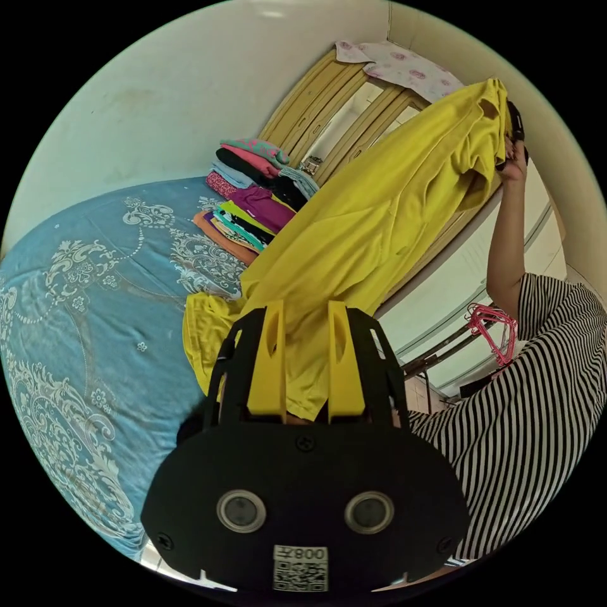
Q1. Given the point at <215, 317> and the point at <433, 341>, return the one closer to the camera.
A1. Pretty sure it's the point at <215, 317>.

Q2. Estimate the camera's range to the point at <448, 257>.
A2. Depth: 1.30 m.

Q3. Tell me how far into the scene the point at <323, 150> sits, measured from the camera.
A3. Looks like 1.22 m.

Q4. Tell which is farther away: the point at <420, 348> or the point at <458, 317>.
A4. the point at <420, 348>

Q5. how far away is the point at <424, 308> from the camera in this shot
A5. Maybe 1.60 m.

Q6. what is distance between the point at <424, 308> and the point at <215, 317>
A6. Estimated: 1.87 m.

